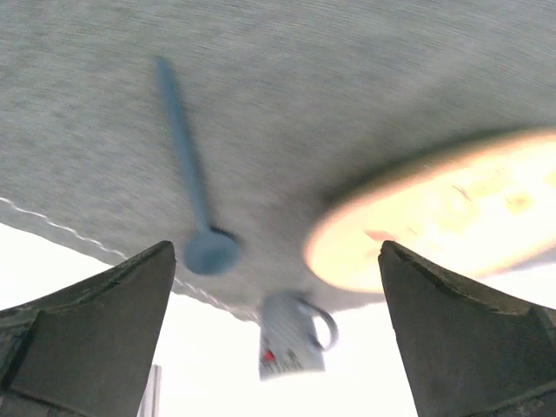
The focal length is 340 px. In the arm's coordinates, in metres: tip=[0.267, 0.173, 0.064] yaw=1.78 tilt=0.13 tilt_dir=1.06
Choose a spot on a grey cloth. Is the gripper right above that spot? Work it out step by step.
Grey cloth: pixel (309, 93)
Spot straight below the gripper: (266, 148)
Error right in the picture ~ 0.021 m
Error up in the picture ~ 0.034 m
Picture right, in the arm's axes = (cos(yaw), sin(yaw)) = (cos(1.78), sin(1.78)) = (-0.208, 0.978)
Picture up, in the arm's axes = (-sin(yaw), cos(yaw)) = (-0.978, -0.208)
Move = error right * picture right + error up * picture up = 0.021 * (-0.208, 0.978) + 0.034 * (-0.978, -0.208) = (-0.038, 0.013) m
Target = tip + move = (0.267, 0.173) + (-0.038, 0.013) = (0.229, 0.186) m
Length of the move = sqrt((-0.038)**2 + 0.013**2) = 0.040 m
Lined up (within 0.02 m)? 0.040 >= 0.02, so no
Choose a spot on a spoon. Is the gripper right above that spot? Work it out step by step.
Spoon: pixel (211, 252)
Spot straight below the gripper: (266, 148)
Error right in the picture ~ -0.048 m
Error up in the picture ~ -0.115 m
Picture right, in the arm's axes = (cos(yaw), sin(yaw)) = (cos(1.78), sin(1.78)) = (-0.208, 0.978)
Picture up, in the arm's axes = (-sin(yaw), cos(yaw)) = (-0.978, -0.208)
Move = error right * picture right + error up * picture up = -0.048 * (-0.208, 0.978) + (-0.115) * (-0.978, -0.208) = (0.122, -0.023) m
Target = tip + move = (0.267, 0.173) + (0.122, -0.023) = (0.389, 0.150) m
Length of the move = sqrt(0.122**2 + (-0.023)**2) = 0.124 m
Lined up (within 0.02 m)? 0.124 >= 0.02, so no
